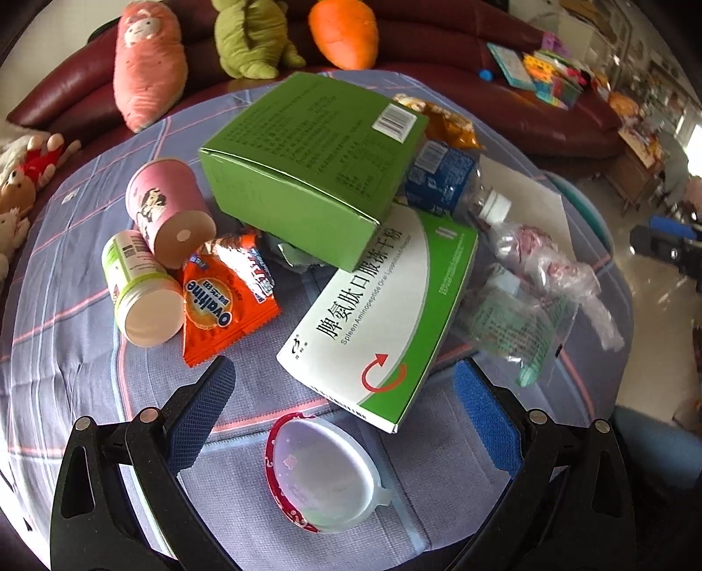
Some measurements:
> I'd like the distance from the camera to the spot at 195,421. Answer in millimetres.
70 millimetres
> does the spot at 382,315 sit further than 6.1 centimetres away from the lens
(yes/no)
yes
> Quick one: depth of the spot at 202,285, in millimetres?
148 millimetres
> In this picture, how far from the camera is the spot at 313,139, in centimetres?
11.5 centimetres
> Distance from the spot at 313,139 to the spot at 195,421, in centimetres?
12.7 centimetres
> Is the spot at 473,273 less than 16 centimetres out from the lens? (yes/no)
no
